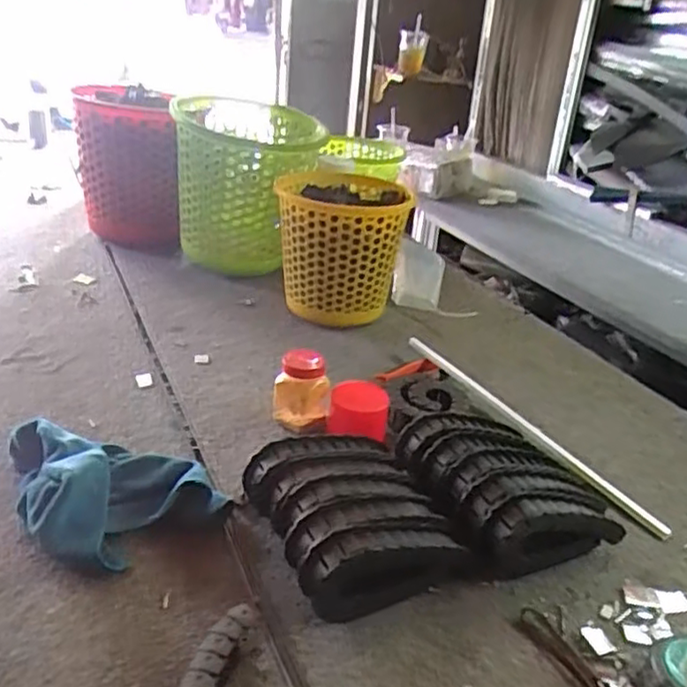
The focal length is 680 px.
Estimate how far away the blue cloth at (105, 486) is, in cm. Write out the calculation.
Edge pixels: (8, 442), (227, 503)
Real size ≈ 20.6 cm
Size in pixels = √((227 − 8)² + (503 − 442)²) = 227 px
Distance from the camera = focal length × real size / size in pixels = 680 × 20.6 / 227 = 61.7 cm
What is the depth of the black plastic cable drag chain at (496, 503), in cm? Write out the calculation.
Edge pixels: (426, 412), (563, 562)
Real size ≈ 19.4 cm
Size in pixels = √((563 − 426)² + (562 − 412)²) = 203 px
Distance from the camera = focal length × real size / size in pixels = 680 × 19.4 / 203 = 65.0 cm
